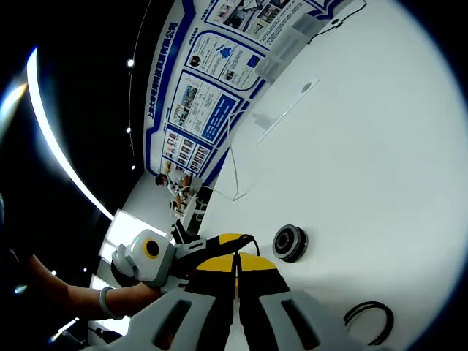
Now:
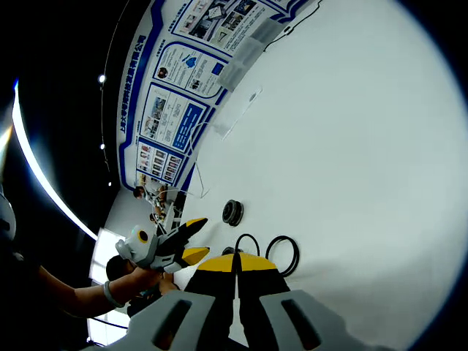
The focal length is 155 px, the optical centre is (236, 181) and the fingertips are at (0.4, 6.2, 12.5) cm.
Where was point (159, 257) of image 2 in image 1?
[175, 278]
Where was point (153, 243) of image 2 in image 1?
[167, 259]
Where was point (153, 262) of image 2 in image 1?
[166, 285]
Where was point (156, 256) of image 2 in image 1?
[171, 276]
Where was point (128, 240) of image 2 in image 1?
[130, 252]
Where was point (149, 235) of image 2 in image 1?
[161, 247]
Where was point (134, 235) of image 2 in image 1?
[138, 245]
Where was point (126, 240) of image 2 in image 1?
[128, 249]
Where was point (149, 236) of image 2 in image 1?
[161, 249]
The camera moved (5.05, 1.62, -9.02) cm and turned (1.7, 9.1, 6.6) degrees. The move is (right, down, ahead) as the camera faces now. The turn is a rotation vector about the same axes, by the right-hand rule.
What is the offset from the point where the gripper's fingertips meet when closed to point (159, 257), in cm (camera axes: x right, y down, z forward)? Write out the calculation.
Match in image 1: (175, 278)
Lens distortion: too large to triangulate
Depth by eye ≈ 25.4 cm
Right of the camera ≈ -15.3 cm
Down from the camera ≈ 15.1 cm
Offset = (right, down, depth) - fingertips = (-15.3, 15.1, 25.4) - (0.4, 6.2, 12.5) = (-15.7, 8.9, 12.9) cm
Would closing now pinch that exact spot? no
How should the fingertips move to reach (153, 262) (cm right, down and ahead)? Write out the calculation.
Match in image 1: (166, 285)
Lens distortion: too large to triangulate
Depth by eye ≈ 24.5 cm
Right of the camera ≈ -16.4 cm
Down from the camera ≈ 16.1 cm
Offset = (right, down, depth) - fingertips = (-16.4, 16.1, 24.5) - (0.4, 6.2, 12.5) = (-16.8, 9.9, 12.0) cm
Would closing now pinch that exact spot? no
